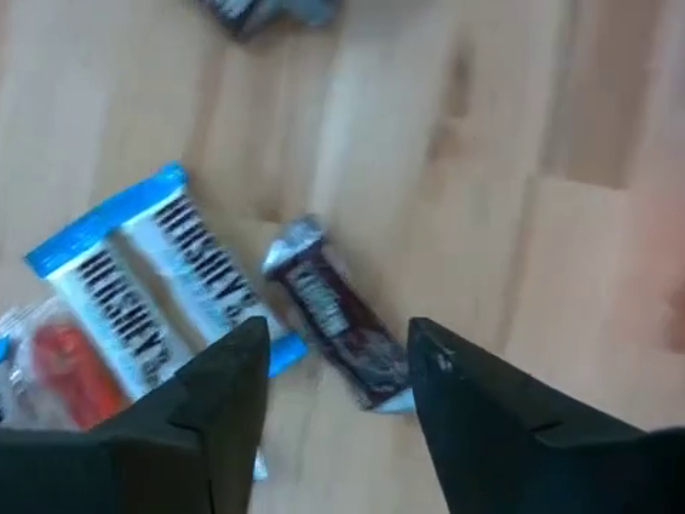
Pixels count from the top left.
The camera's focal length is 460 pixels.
(1) How much distance separates the camera from the spot at (540, 421) in cm? Answer in JSON.
Solution: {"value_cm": 6.4}
(2) What's the camera's distance to the spot at (681, 157) in cm? Answer in JSON.
Solution: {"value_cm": 21.1}
(3) Measure the spot at (681, 157) to the spot at (467, 313), straight line. In cm, please. Answer in JSON.
Solution: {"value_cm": 11.4}
(4) The spot at (467, 313) is how far from the camera in cm? Answer in JSON.
Solution: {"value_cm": 20.0}
(5) Could you estimate how far the spot at (350, 450) is from the camera in cm? Answer in JSON.
Solution: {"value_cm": 19.6}
(6) Which is closest to the camera between the spot at (110, 276) and the spot at (615, 364)? Answer in JSON.
Solution: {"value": "spot at (110, 276)"}
(7) How far apart, point to point, are the spot at (311, 102) and the spot at (350, 450) in cm? Answer in JSON.
Solution: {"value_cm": 14.6}
